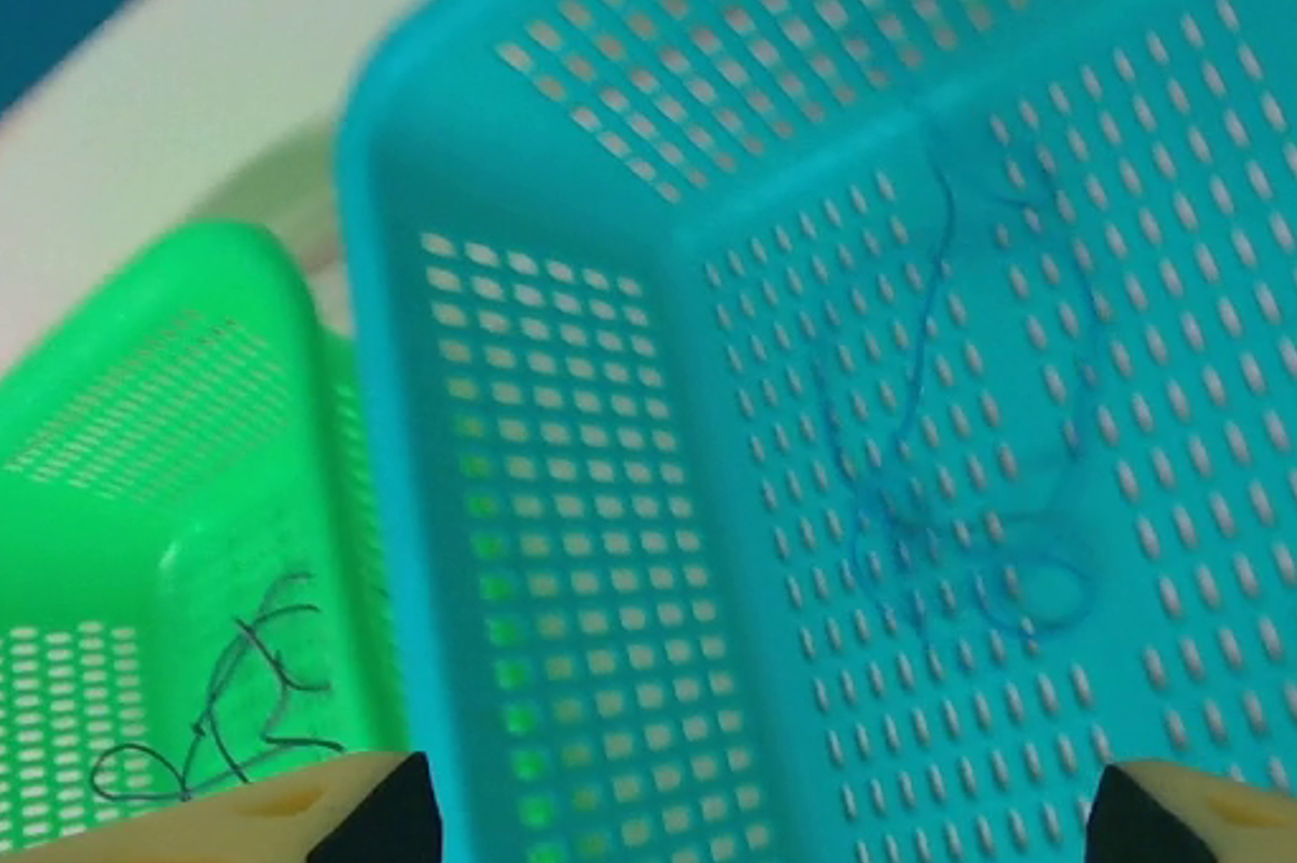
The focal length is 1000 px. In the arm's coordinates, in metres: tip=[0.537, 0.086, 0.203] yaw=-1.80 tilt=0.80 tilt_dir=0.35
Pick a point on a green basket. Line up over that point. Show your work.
Green basket: pixel (163, 597)
Going straight down, the gripper lands at: (1113, 697)
Offset right in the picture ≈ -0.402 m
Offset up in the picture ≈ 0.028 m
Picture right, in the arm's axes = (cos(yaw), sin(yaw)) = (cos(-1.80), sin(-1.80)) = (-0.227, -0.974)
Picture up, in the arm's axes = (-sin(yaw), cos(yaw)) = (0.974, -0.227)
Move = offset right · picture right + offset up · picture up = -0.402 · (-0.227, -0.974) + 0.028 · (0.974, -0.227) = (0.119, 0.385) m
Goal = tip + move = (0.537, 0.086) + (0.119, 0.385) = (0.656, 0.471) m
Length of the move = √(0.119² + 0.385²) = 0.403 m
Lined up already (within 0.02 m)? 0.403 ≥ 0.02, so no
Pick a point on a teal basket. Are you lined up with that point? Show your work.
Teal basket: pixel (965, 321)
Going straight down, the gripper lands at: (1113, 697)
Offset right in the picture ≈ -0.034 m
Offset up in the picture ≈ 0.101 m
Picture right, in the arm's axes = (cos(yaw), sin(yaw)) = (cos(-1.80), sin(-1.80)) = (-0.227, -0.974)
Picture up, in the arm's axes = (-sin(yaw), cos(yaw)) = (0.974, -0.227)
Move = offset right · picture right + offset up · picture up = -0.034 · (-0.227, -0.974) + 0.101 · (0.974, -0.227) = (0.106, 0.010) m
Goal = tip + move = (0.537, 0.086) + (0.106, 0.010) = (0.643, 0.096) m
Length of the move = √(0.106² + 0.010²) = 0.106 m
Lined up (within 0.02 m)? 0.106 ≥ 0.02, so no
